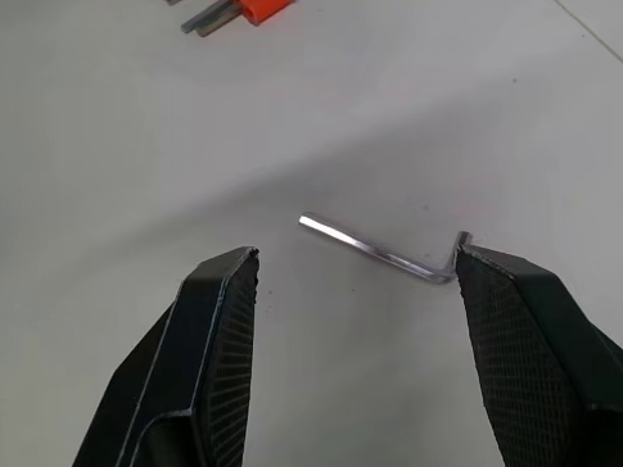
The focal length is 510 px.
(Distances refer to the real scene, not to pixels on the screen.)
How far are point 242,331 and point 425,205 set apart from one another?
151 millimetres

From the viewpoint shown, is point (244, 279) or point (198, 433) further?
point (244, 279)

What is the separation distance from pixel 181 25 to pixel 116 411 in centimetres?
23.6

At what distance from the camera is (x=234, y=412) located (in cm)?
7.3

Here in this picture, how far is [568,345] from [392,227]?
0.482 ft

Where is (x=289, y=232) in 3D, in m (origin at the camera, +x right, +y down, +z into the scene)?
(-0.008, 0.000, 0.205)

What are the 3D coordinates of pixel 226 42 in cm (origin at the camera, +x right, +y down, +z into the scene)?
(-4.2, -9.5, 25.3)

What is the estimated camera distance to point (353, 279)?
0.634 feet

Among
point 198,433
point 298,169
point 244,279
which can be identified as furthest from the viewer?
point 298,169

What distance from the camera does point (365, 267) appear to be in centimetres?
19.7

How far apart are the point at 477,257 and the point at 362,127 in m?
0.153

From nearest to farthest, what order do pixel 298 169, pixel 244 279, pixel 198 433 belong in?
pixel 198 433, pixel 244 279, pixel 298 169

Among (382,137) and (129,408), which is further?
(382,137)

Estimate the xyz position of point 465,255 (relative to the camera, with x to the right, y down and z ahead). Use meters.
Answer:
(0.030, 0.004, 0.097)

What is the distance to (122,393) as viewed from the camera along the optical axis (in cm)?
6.3

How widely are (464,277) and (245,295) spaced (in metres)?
0.043

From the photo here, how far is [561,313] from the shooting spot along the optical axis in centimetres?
6.7

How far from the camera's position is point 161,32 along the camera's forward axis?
0.827 feet

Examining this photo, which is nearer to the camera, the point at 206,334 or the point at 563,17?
the point at 206,334

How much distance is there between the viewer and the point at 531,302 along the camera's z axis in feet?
0.230

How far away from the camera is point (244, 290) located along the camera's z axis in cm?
8.4

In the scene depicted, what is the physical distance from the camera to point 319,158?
22.5cm
